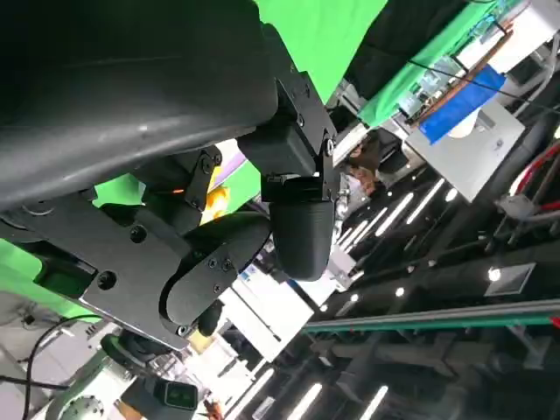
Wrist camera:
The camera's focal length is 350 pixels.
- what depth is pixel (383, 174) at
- Around 3.48 meters.
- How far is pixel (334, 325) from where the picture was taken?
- Around 5.14 meters.
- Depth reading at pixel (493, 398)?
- Around 2.81 meters.
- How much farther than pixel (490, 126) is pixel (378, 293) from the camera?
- Around 3.62 meters.
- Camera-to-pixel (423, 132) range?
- Around 1.09 meters.
